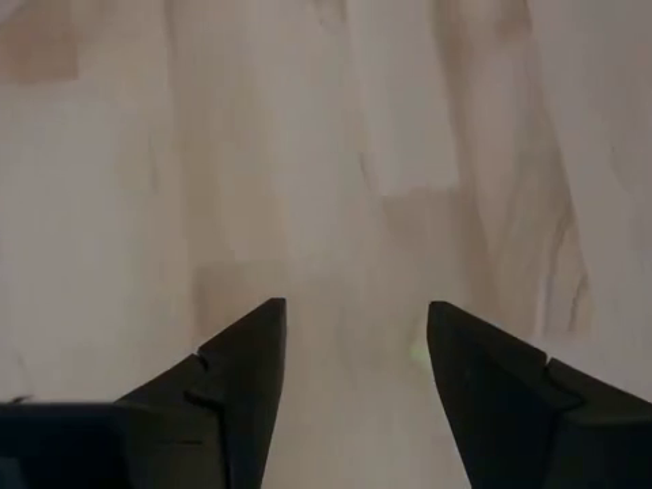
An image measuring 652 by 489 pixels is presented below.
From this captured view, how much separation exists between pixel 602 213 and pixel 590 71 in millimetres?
75

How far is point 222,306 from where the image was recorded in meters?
0.204

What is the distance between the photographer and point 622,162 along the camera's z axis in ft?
0.722

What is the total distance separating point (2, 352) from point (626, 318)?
0.294 meters

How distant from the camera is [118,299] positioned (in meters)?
0.203

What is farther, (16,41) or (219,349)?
(16,41)

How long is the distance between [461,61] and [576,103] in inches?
2.47

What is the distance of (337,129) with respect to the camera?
0.715ft

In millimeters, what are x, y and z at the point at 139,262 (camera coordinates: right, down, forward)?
(-88, 9, 206)

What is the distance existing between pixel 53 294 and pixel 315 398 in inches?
5.15

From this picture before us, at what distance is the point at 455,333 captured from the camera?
0.287ft

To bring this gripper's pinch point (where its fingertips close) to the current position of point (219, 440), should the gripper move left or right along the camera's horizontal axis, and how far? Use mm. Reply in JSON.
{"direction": "left", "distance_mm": 24}

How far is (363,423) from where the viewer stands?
0.654 feet

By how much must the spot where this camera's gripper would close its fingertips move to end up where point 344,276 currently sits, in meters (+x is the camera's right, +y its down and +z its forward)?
(-0.001, -0.005, 0.099)

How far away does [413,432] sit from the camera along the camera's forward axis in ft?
0.656

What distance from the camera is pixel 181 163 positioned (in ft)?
0.698

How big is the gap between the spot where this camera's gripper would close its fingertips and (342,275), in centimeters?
9.9

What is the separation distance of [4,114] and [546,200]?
0.269 meters

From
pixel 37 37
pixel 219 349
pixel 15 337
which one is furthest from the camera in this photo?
pixel 37 37

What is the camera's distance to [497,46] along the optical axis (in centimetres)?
22.6

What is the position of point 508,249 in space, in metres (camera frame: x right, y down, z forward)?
(0.088, 0.002, 0.213)

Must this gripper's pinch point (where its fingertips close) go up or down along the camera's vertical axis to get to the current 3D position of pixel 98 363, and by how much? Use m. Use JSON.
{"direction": "down", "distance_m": 0.034}

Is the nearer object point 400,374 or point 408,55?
point 400,374

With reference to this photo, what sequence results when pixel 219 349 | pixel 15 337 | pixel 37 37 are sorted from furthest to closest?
1. pixel 37 37
2. pixel 15 337
3. pixel 219 349

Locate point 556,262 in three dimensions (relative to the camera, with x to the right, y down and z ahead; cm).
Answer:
(11.2, 0.9, 21.3)

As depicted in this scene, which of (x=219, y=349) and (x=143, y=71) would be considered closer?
(x=219, y=349)

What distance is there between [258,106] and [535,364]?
18.4 centimetres
